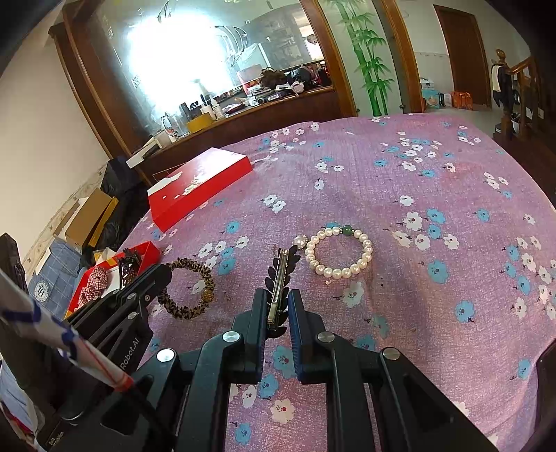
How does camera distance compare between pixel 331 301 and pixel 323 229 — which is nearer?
pixel 331 301

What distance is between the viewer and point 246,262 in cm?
24.9

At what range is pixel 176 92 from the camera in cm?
83.6

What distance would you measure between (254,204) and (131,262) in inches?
8.63

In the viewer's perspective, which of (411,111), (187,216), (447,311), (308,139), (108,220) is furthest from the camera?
(108,220)

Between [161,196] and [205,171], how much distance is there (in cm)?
11.8

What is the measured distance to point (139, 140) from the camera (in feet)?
3.474

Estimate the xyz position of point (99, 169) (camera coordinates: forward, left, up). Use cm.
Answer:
(118.6, 137.5, 56.0)

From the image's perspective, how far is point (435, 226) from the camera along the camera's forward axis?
0.603ft

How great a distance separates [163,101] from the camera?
889 mm

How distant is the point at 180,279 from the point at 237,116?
0.638 m

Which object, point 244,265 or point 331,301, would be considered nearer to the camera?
point 331,301

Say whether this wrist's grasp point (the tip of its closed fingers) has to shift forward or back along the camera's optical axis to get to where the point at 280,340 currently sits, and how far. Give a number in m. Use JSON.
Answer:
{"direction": "forward", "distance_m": 0.039}

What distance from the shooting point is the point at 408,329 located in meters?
0.133

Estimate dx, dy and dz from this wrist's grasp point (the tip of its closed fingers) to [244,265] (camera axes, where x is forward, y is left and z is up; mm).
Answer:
(117, 36, 7)

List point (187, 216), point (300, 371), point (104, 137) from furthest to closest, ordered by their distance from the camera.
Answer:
point (104, 137) > point (187, 216) > point (300, 371)

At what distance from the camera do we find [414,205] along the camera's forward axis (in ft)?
0.703

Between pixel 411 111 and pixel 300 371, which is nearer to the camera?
pixel 300 371

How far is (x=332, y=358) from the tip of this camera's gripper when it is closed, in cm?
6.7

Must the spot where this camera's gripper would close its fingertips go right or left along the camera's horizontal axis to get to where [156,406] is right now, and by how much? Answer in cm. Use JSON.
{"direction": "left", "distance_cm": 3.6}

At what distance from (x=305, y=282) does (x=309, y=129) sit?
16.72 inches

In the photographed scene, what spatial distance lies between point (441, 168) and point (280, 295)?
31.3 cm

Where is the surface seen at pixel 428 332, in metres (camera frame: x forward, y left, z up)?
(0.123, -0.120, -0.071)

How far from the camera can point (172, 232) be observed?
0.377 metres

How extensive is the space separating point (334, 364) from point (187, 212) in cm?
40.2

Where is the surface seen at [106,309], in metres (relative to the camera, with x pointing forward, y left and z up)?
(0.128, 0.138, -0.056)

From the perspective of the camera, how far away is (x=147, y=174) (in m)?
1.112
